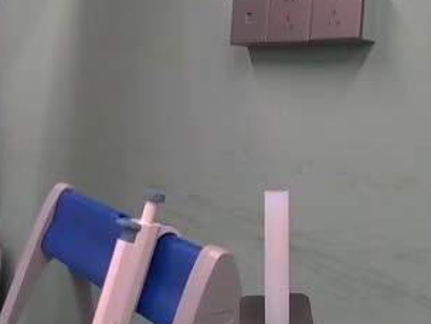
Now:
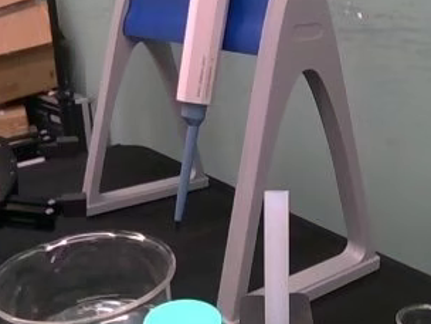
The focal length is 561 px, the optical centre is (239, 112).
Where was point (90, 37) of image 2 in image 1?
[10, 178]
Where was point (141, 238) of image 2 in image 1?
out of view
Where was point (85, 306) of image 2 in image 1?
out of view
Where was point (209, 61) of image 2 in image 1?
out of view
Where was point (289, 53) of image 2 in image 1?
out of view
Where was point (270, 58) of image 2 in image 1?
out of view
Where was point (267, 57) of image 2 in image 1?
out of view
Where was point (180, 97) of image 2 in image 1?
out of view
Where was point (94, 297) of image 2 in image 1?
out of view
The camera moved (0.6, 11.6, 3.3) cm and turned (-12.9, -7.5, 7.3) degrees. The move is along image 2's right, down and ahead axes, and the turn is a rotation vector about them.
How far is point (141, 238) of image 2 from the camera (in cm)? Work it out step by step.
In image 1: out of view, so can't triangulate
Depth ~ 32.6 cm
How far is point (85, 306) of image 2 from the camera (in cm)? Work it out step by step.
In image 1: out of view, so can't triangulate
Depth ~ 32.9 cm
